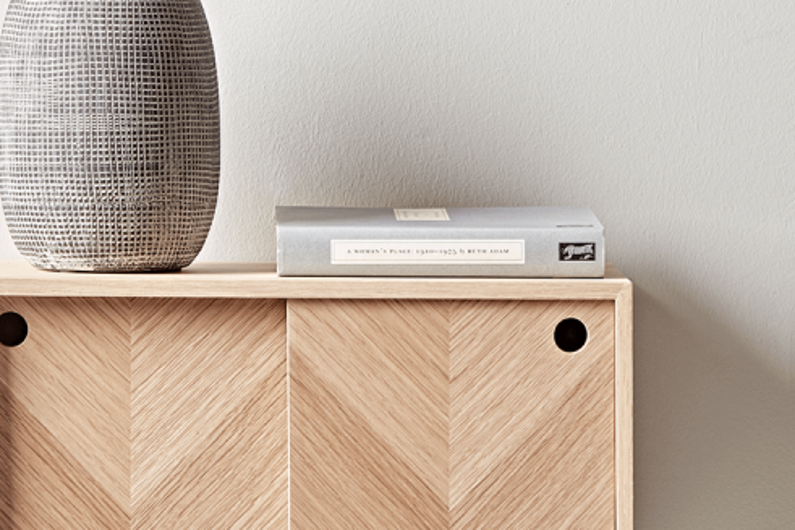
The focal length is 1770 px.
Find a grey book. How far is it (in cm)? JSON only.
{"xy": [441, 242], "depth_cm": 136.2}
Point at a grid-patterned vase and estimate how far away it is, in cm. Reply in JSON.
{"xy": [106, 104], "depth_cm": 135.2}
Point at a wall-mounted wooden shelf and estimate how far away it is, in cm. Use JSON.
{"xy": [287, 451], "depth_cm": 137.7}
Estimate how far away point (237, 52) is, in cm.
155.2
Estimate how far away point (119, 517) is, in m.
1.378
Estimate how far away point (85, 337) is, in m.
1.377
